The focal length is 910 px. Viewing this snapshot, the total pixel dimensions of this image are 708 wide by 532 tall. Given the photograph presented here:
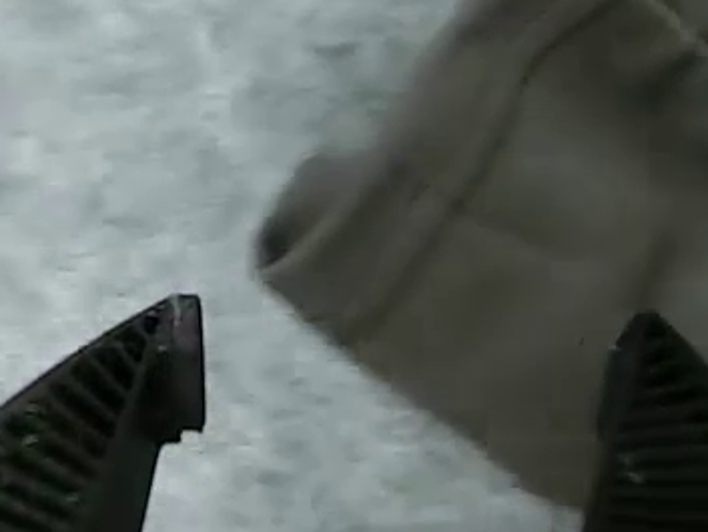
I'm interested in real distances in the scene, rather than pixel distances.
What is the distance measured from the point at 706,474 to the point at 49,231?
0.414 feet

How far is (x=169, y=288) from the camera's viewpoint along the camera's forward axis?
0.603ft

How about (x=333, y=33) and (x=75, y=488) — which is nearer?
(x=75, y=488)

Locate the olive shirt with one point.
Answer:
[584,165]

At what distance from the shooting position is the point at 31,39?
0.169 metres

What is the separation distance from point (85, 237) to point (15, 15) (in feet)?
0.151

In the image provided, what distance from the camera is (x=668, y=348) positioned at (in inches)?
4.65

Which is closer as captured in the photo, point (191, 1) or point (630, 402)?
point (630, 402)

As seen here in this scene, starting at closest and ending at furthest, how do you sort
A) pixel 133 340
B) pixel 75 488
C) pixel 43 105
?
pixel 75 488, pixel 133 340, pixel 43 105

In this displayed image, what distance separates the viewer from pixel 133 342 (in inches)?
4.66

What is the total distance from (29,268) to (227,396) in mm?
48

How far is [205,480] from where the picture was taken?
7.61 inches

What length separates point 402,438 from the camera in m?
0.199

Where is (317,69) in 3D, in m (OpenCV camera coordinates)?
(-0.007, -0.039, 0.181)

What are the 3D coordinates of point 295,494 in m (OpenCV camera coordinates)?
(-0.013, 0.048, 0.198)

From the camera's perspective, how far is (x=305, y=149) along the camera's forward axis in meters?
0.183

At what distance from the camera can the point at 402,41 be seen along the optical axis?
0.182 meters

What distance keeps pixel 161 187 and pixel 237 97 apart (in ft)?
0.078
